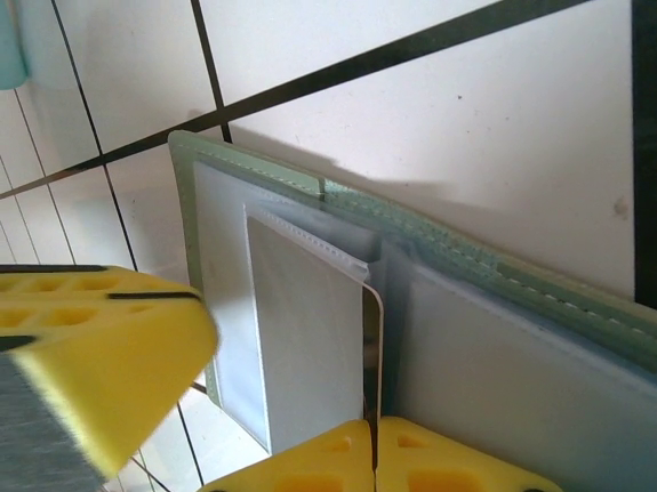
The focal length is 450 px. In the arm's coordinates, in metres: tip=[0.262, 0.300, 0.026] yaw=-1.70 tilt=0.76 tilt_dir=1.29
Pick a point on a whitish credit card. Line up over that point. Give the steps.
Whitish credit card: at (375, 341)
Spot straight below the gripper: (420, 409)
Gap right in the image ≈ -0.001 m
Gap up in the image ≈ 0.023 m
Image right, in the arm's axes = (cos(yaw), sin(yaw)) = (cos(-1.70), sin(-1.70)) = (-0.129, -0.992)
Image up, in the arm's axes = (-sin(yaw), cos(yaw)) = (0.992, -0.129)
Move = gap right × image right + gap up × image up = -0.001 × (-0.129, -0.992) + 0.023 × (0.992, -0.129) = (0.023, -0.002) m
Goal = tip + move = (0.262, 0.300) + (0.023, -0.002) = (0.285, 0.298) m
Distance to move = √(0.023² + (-0.002)²) = 0.023 m
Lined up to begin with (within 0.02 m)? 0.023 ≥ 0.02, so no
